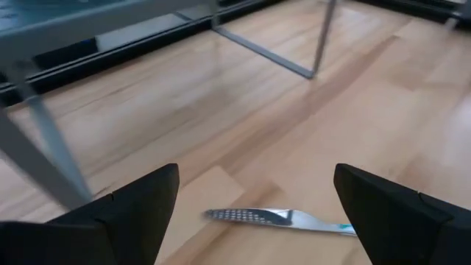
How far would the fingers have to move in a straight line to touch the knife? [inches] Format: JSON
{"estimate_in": 4.4}
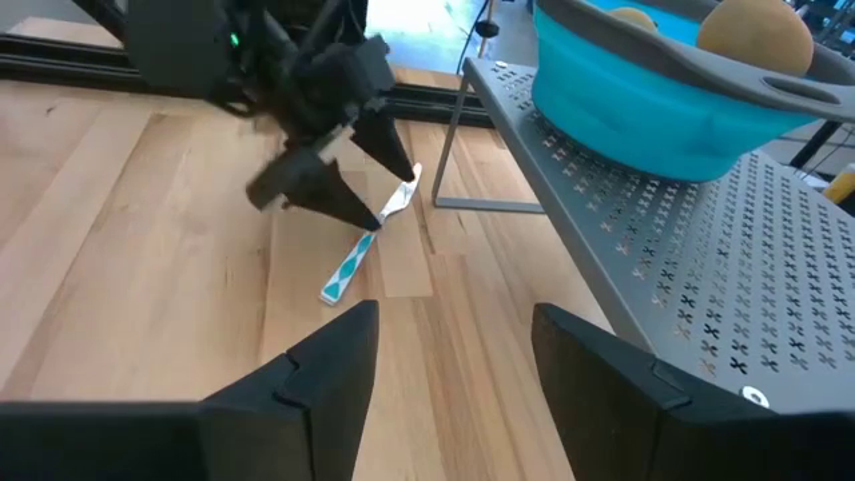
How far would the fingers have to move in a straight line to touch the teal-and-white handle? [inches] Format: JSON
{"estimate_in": 9.7}
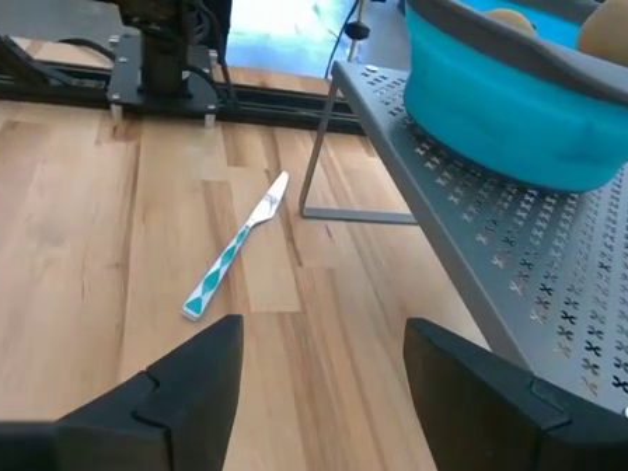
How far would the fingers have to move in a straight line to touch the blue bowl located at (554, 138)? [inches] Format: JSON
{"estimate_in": 7.1}
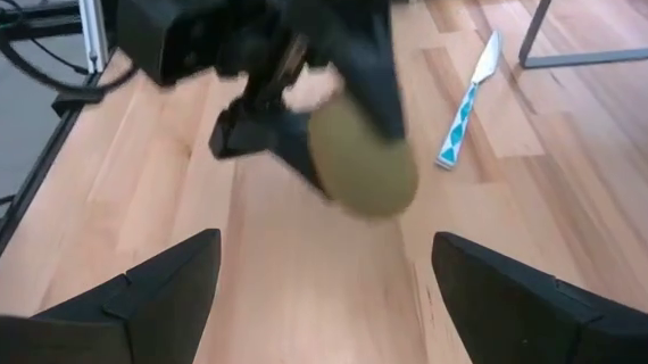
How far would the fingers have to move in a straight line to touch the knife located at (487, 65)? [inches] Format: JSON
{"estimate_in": 14.5}
